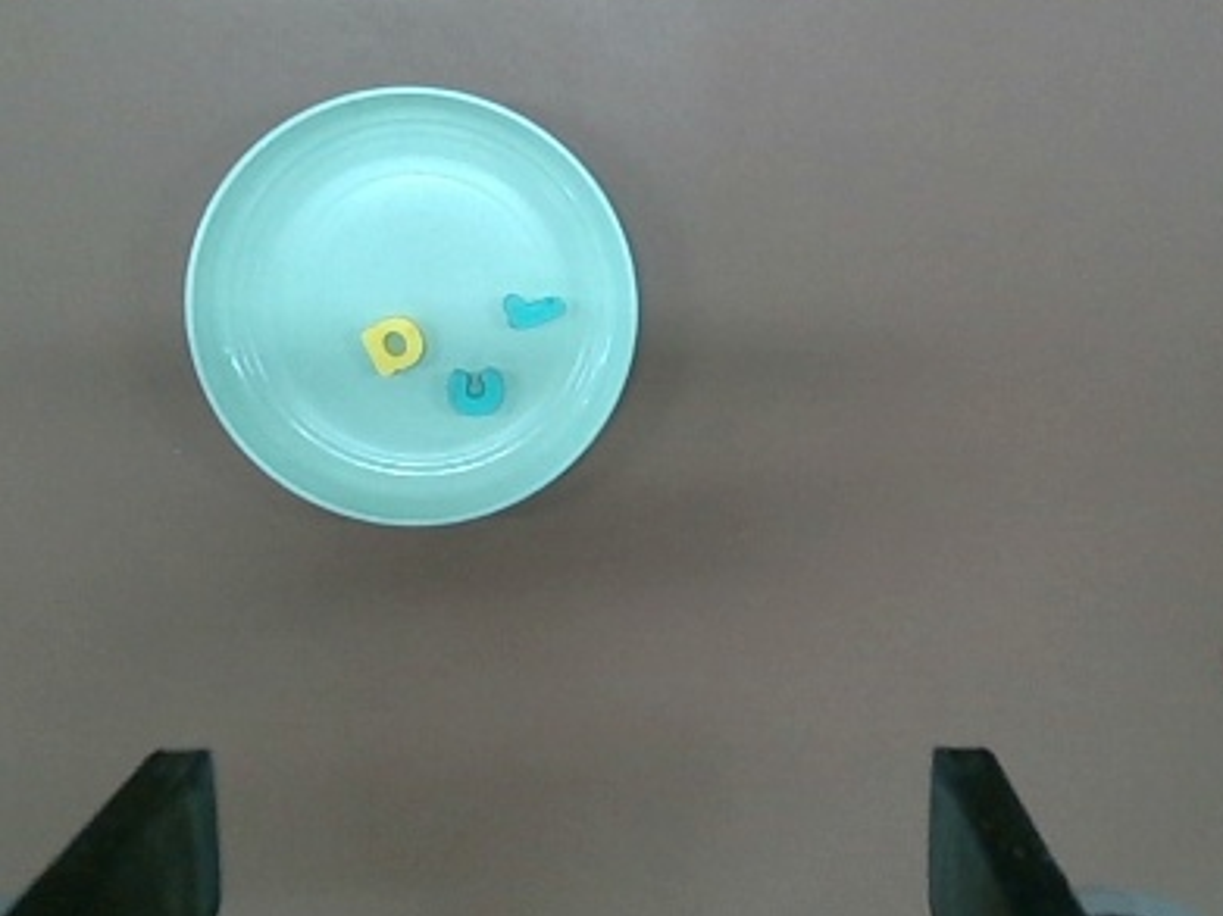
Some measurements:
Prompt: What's the camera's distance to the green plate near [426, 207]? Use cm. Answer in JSON.
Response: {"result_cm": 55.2}

Prompt: For the green plate near [426, 207], is its width over 45 centimetres? Answer in JSON.
Response: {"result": false}

